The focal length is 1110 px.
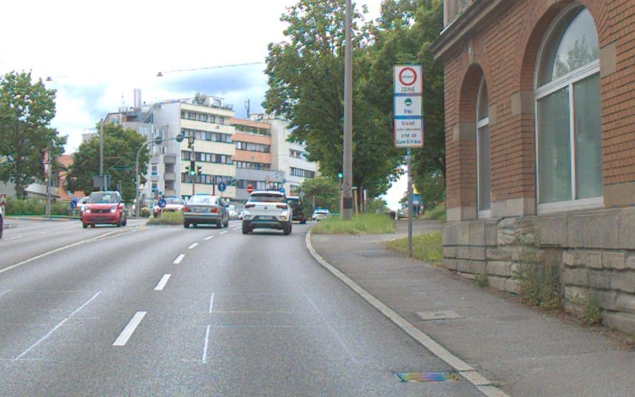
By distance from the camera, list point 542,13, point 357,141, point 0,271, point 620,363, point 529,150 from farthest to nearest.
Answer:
point 357,141 → point 0,271 → point 529,150 → point 542,13 → point 620,363

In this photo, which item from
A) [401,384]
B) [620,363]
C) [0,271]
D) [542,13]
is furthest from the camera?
[0,271]

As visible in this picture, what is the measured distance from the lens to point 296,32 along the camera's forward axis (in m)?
53.5

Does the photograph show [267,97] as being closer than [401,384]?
No

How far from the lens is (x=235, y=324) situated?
498 inches

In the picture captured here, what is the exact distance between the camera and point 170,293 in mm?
16272

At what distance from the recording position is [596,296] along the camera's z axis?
11927 millimetres

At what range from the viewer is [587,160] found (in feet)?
44.0

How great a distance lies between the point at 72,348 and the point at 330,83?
4523 cm

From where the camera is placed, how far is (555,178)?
48.7 ft

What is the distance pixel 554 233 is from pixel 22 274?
9.82 metres

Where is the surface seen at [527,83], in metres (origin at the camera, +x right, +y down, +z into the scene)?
(2.85, -1.50, 15.16)

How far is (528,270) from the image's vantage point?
14088 millimetres

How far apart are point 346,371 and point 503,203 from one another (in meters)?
7.36

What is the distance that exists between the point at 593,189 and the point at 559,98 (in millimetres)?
2059

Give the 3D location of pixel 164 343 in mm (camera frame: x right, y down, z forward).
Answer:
(-1516, 1368, 10874)

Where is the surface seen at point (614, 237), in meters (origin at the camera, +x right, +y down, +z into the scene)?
(3.01, 0.37, 11.46)

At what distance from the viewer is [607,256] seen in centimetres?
1171

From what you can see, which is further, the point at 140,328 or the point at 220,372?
the point at 140,328

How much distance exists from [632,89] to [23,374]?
6.41 m

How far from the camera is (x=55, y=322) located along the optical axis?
12590mm

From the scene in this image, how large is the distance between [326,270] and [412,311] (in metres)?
7.61

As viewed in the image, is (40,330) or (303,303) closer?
(40,330)
